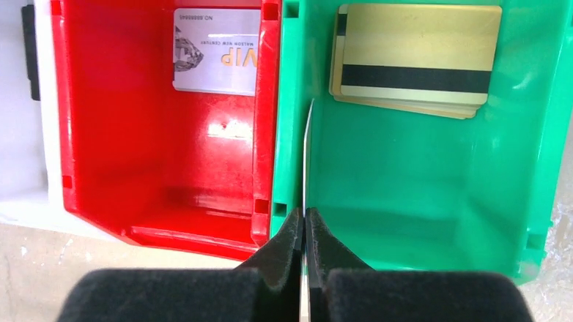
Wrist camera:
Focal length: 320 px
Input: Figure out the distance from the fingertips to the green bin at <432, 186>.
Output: Right now, the green bin at <432, 186> is 10.7 cm from the gripper tips.
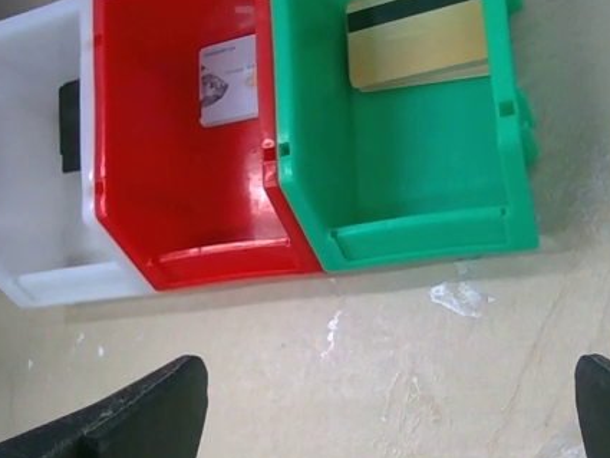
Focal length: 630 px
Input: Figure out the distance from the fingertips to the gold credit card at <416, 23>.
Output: Right now, the gold credit card at <416, 23> is 28.1 cm from the gripper tips.
